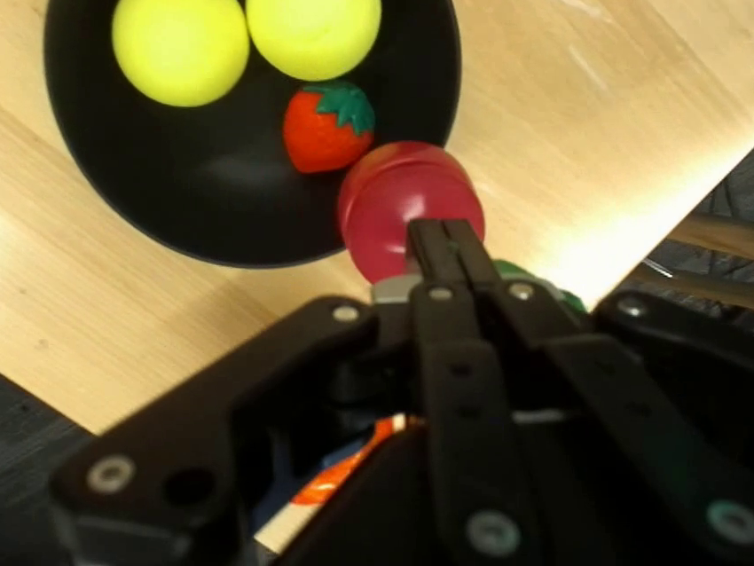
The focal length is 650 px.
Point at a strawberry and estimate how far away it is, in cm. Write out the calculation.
Location: (326, 131)
Endpoints: (282, 133), (375, 119)
Apparent size = sqrt((375 - 282)^2 + (133 - 119)^2) = 94 px
Physical size: about 4.4 cm
Depth = focal length * physical size / apparent size = 650 * 4.4 / 94 = 30.4 cm
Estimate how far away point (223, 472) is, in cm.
8.1
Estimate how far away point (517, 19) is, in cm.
34.1
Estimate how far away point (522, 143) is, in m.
0.353
